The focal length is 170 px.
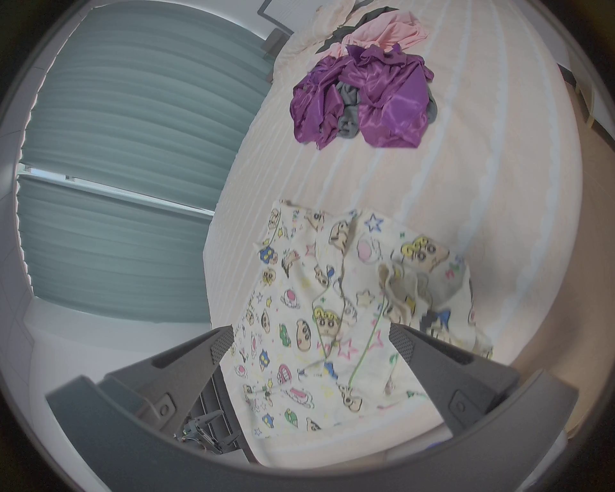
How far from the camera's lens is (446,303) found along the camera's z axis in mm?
113

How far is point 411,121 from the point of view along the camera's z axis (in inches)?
6.56

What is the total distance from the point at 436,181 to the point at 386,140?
10.3 cm

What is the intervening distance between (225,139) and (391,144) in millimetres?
1541

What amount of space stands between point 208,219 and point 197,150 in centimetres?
66.1

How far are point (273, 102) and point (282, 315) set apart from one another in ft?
3.31

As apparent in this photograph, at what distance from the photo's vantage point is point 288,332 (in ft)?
0.93

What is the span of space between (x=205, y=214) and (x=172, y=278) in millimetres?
886

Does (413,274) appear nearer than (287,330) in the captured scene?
Yes

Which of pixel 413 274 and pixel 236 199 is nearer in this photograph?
pixel 413 274

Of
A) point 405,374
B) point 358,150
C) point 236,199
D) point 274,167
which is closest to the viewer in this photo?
point 405,374

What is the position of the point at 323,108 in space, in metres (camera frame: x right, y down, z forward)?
(0.029, -0.245, 0.242)

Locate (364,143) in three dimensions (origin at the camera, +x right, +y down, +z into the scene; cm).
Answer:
(9.5, -17.1, 24.2)

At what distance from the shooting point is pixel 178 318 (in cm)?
173.8

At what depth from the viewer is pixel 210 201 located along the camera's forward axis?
1.40 meters

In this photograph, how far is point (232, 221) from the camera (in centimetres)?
71.8

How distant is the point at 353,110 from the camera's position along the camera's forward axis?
0.719 feet

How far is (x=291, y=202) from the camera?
1.199ft

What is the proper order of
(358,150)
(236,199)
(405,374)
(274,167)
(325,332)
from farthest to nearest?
(236,199) > (274,167) > (358,150) > (325,332) > (405,374)

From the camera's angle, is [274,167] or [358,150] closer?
[358,150]

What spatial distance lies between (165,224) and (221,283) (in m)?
1.20

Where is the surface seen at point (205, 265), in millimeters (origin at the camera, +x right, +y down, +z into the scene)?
(-760, 142, 1114)

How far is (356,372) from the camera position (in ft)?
0.47
